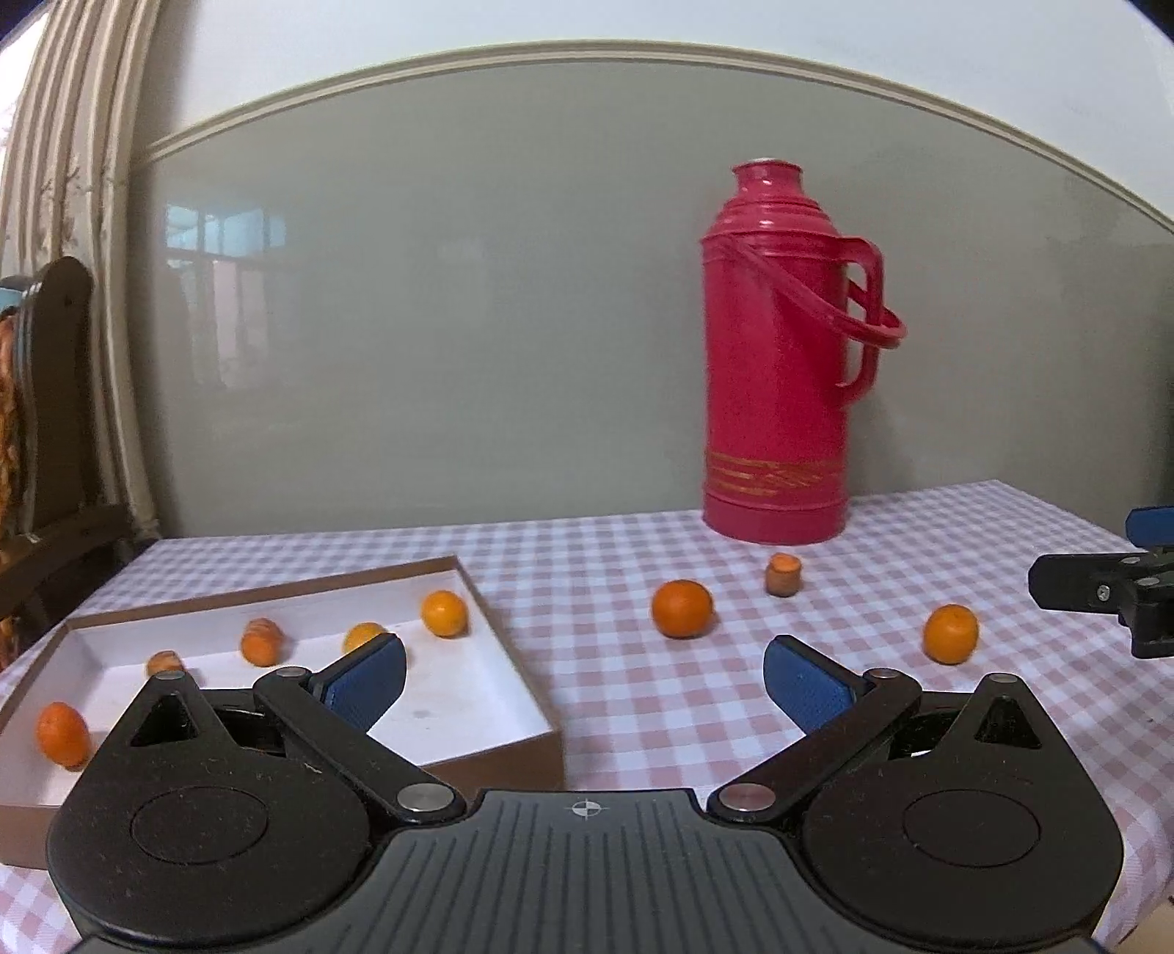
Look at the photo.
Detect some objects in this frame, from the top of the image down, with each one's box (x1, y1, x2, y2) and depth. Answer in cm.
1. red thermos flask: [701, 159, 905, 545]; 43.3 cm
2. small orange-brown object: [765, 553, 802, 597]; 39.0 cm
3. white cardboard box: [0, 557, 564, 867]; 28.6 cm
4. orange fruit: [651, 580, 713, 638]; 34.5 cm
5. orange fruit: [420, 590, 468, 638]; 35.4 cm
6. orange fruit: [923, 604, 980, 665]; 27.9 cm
7. small orange-brown object: [241, 618, 285, 667]; 31.3 cm
8. orange fruit: [343, 622, 387, 654]; 30.9 cm
9. small orange-brown object: [146, 650, 185, 678]; 27.1 cm

